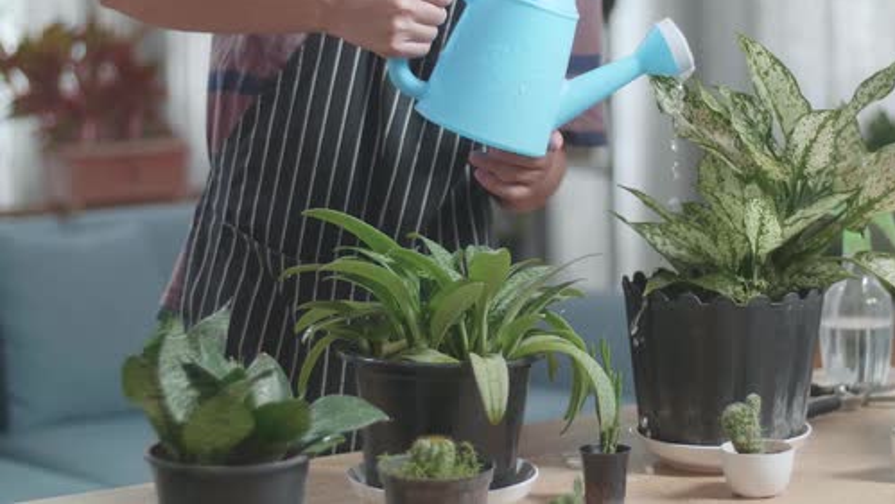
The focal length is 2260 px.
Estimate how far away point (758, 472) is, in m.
1.991
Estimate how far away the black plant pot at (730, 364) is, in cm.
208.9
